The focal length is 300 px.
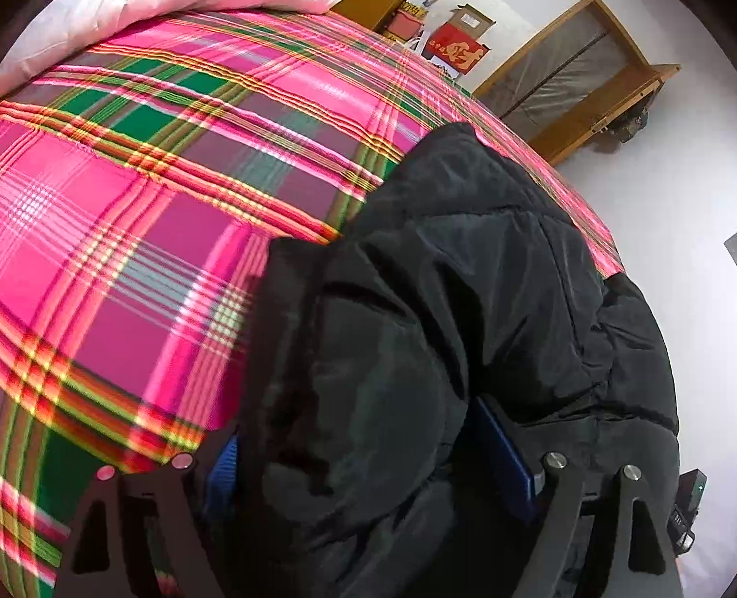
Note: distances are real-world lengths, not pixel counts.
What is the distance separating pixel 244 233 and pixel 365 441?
0.387 ft

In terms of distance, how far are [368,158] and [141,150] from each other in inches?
6.89

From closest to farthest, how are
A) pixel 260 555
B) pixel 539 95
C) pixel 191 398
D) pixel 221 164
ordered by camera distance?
pixel 260 555 → pixel 191 398 → pixel 221 164 → pixel 539 95

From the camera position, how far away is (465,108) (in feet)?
1.98

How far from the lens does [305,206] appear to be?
0.565 feet

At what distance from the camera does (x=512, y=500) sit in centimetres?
6.8

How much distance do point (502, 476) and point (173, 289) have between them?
148mm

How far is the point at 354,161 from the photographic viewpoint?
8.54 inches

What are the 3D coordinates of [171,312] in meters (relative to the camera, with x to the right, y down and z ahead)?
(-0.084, 0.004, 0.106)

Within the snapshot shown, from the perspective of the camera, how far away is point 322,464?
0.234ft

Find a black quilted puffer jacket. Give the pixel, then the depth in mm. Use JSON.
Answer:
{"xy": [467, 300], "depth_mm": 100}

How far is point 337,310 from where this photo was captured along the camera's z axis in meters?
0.09

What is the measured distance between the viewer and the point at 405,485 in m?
0.08

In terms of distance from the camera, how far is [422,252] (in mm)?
96

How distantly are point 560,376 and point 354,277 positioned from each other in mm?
96

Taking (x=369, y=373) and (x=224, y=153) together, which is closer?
(x=369, y=373)

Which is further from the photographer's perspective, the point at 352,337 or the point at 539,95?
the point at 539,95

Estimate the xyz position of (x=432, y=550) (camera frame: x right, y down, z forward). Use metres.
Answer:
(0.022, 0.086, 0.073)

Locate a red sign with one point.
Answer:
[457, 44]

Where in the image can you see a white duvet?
[153,14]
